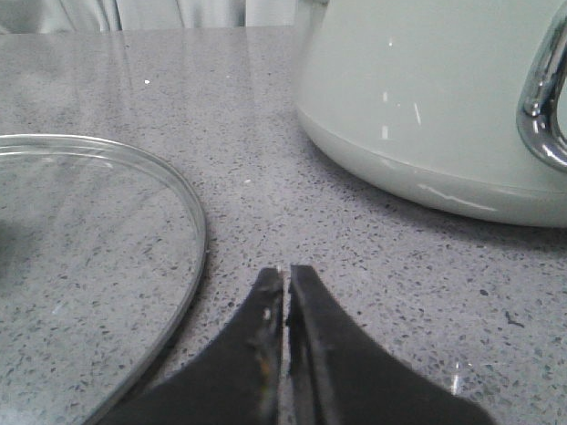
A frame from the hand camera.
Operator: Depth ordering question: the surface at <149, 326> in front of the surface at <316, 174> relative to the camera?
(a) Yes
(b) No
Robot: (a)
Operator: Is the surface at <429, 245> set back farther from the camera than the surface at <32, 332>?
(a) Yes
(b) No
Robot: (a)
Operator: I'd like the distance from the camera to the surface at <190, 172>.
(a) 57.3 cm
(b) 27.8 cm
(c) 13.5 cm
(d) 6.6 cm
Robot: (b)
